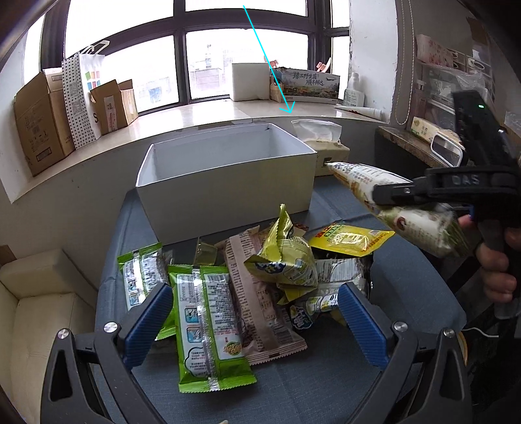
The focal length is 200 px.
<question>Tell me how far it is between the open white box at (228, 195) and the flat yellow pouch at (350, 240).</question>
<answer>Just about 7.5 inches.</answer>
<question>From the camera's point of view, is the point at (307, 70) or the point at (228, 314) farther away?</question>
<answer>I think the point at (307, 70).</answer>
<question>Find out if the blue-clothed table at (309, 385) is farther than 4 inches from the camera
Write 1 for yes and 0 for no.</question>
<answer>1</answer>
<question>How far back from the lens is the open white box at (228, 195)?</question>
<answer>About 11.9 inches from the camera.</answer>
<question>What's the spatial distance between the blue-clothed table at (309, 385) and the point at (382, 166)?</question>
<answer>My estimate is 33.0 inches.</answer>
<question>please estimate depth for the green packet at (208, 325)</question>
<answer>About 7.4 inches from the camera.</answer>
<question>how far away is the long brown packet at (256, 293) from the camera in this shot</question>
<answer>It's about 8.6 inches away.</answer>
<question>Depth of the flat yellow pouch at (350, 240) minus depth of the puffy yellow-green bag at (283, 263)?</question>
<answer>About 2.7 inches further away.</answer>
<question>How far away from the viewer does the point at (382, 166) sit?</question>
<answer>The depth is 27.9 inches.</answer>
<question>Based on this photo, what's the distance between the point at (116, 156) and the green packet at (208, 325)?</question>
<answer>Roughly 18.7 inches in a straight line.</answer>
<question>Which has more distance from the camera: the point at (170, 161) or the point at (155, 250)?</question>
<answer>That's the point at (170, 161).</answer>
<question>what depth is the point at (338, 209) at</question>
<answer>I'd estimate 15.1 inches.</answer>
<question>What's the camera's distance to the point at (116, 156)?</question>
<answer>It's about 15.8 inches away.</answer>
